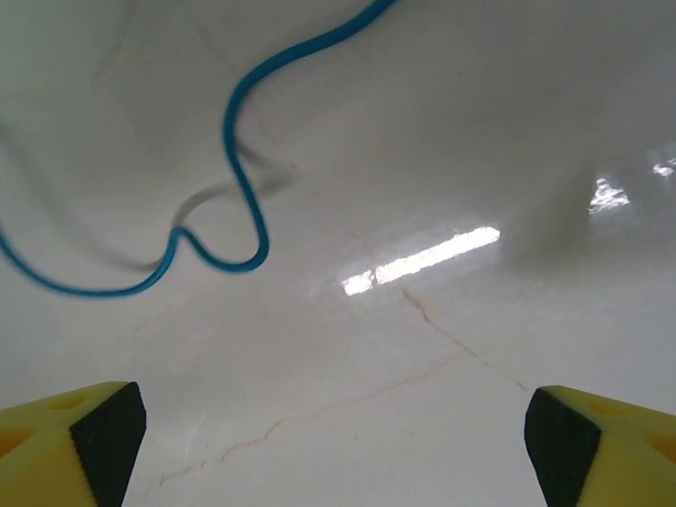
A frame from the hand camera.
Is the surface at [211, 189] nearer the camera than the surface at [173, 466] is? Yes
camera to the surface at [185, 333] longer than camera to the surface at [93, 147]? Yes
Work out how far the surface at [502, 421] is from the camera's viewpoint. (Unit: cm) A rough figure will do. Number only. 14
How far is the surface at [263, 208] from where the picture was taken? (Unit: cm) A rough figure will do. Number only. 13
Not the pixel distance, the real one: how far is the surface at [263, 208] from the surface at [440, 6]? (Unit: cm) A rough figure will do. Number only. 7
